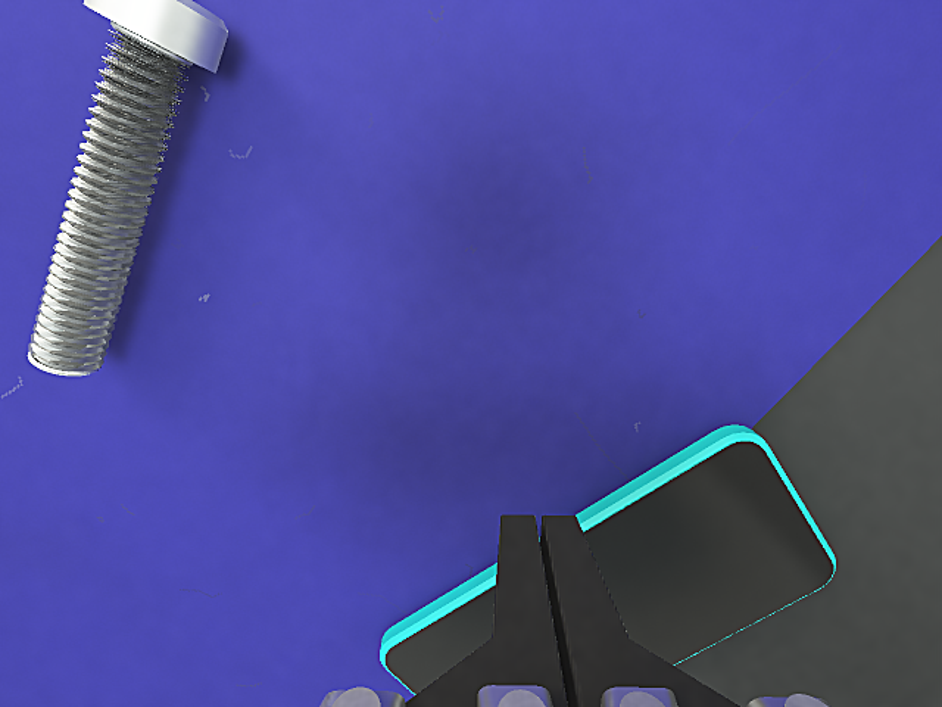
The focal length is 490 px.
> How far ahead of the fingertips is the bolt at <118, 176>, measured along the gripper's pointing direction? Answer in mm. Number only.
53
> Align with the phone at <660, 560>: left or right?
right
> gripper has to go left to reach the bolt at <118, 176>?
yes
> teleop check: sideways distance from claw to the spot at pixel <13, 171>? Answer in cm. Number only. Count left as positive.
12.8
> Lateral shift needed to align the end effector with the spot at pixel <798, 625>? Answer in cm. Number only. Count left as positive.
-11.2
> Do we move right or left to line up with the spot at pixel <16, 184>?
left
